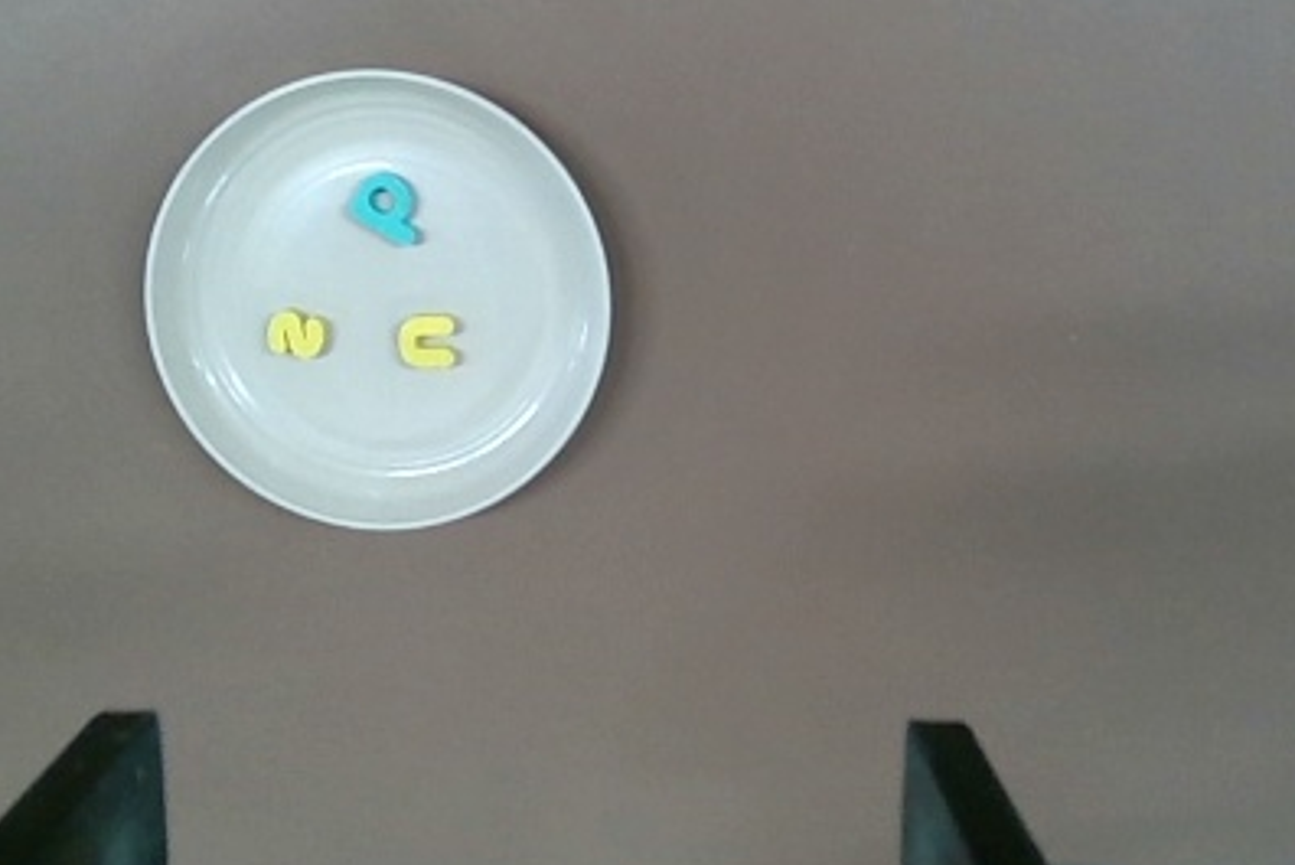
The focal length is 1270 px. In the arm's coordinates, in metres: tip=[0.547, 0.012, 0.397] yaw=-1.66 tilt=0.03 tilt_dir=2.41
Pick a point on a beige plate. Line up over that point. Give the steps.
Beige plate: at (523, 204)
Where the gripper would land: (610, 306)
Gap right in the picture ≈ -0.037 m
Gap up in the picture ≈ 0.042 m
Picture right, in the arm's axes = (cos(yaw), sin(yaw)) = (cos(-1.66), sin(-1.66)) = (-0.089, -0.996)
Picture up, in the arm's axes = (-sin(yaw), cos(yaw)) = (0.996, -0.089)
Move = gap right × picture right + gap up × picture up = -0.037 × (-0.089, -0.996) + 0.042 × (0.996, -0.089) = (0.045, 0.033) m
New position = tip + move = (0.547, 0.012) + (0.045, 0.033) = (0.592, 0.045) m
Distance to move = √(0.045² + 0.033²) = 0.056 m
Lined up to begin with (within 0.02 m)? 0.056 ≥ 0.02, so no
